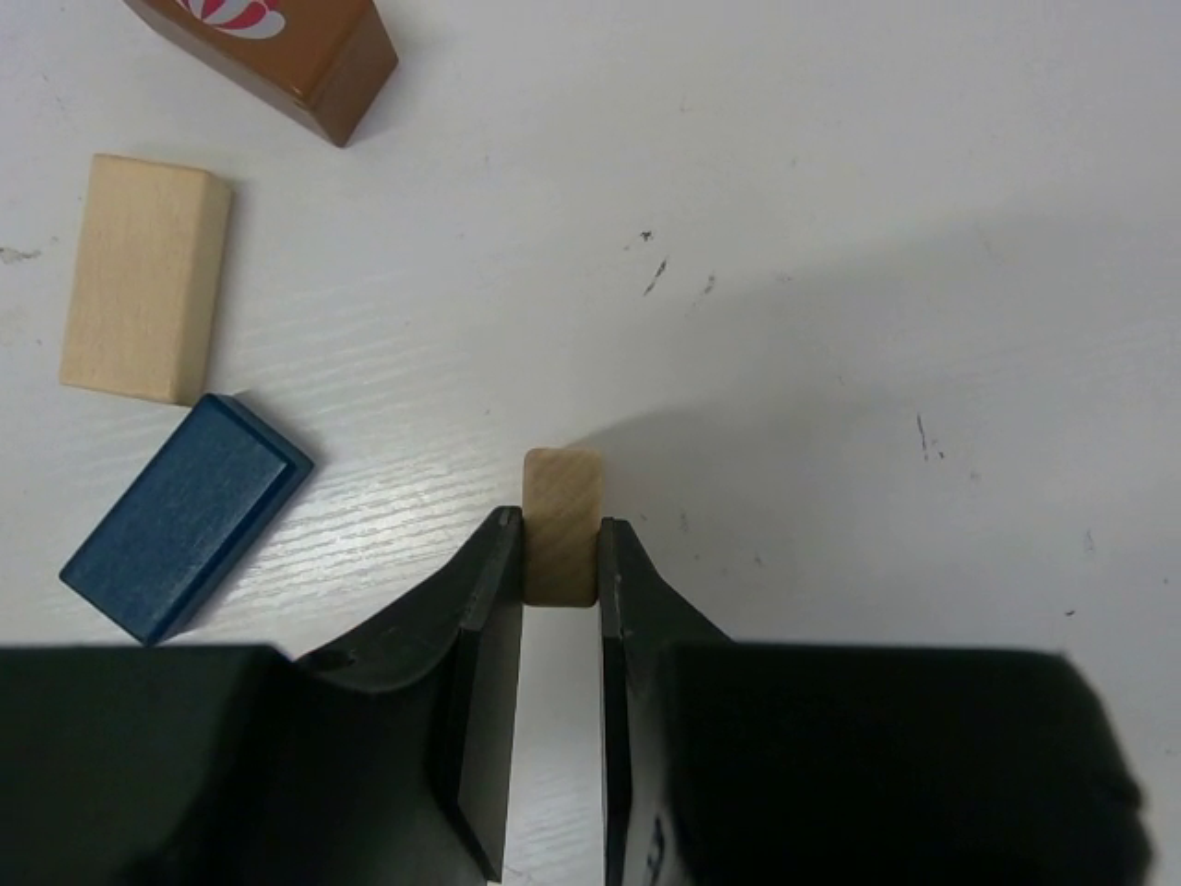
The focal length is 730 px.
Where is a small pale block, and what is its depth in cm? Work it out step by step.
Position in the image: (561, 490)
Endpoints: (563, 449), (563, 606)
Span in the image = 606 - 449 = 157 px
Actual span ≈ 3.0 cm
Depth = focal length * actual span / span in the image = 730 * 3.0 / 157 = 13.9 cm
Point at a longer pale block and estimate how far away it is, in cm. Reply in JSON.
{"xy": [144, 277], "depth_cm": 17.9}
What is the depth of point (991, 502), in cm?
19.8
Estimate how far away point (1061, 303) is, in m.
0.199
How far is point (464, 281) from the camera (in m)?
0.194
